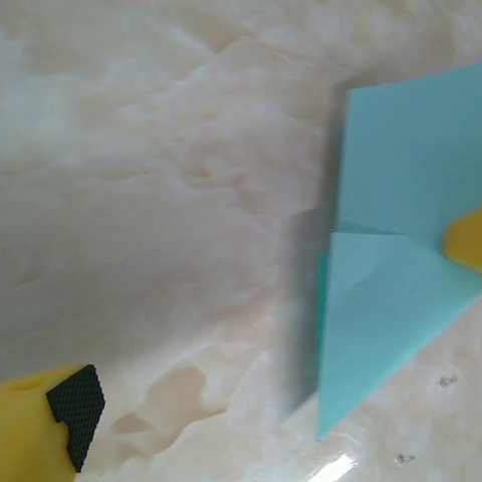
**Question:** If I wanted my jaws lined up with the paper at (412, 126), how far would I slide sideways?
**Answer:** Right 6.5cm.

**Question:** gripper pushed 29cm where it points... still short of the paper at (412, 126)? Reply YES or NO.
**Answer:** NO.

